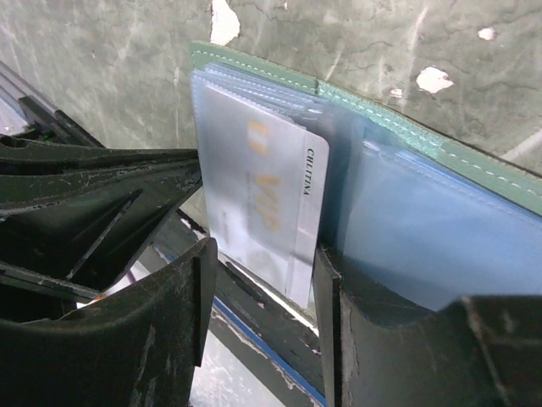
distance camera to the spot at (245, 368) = 29.7 cm
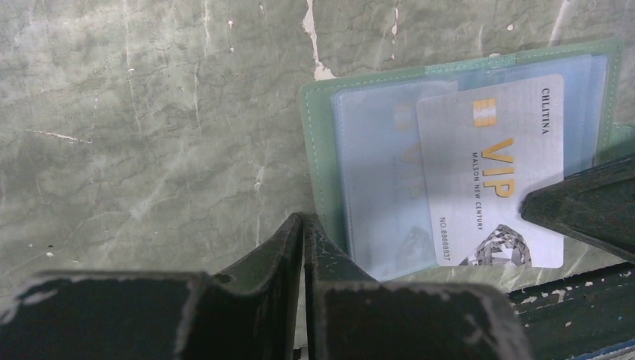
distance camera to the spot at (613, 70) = 16.4 cm
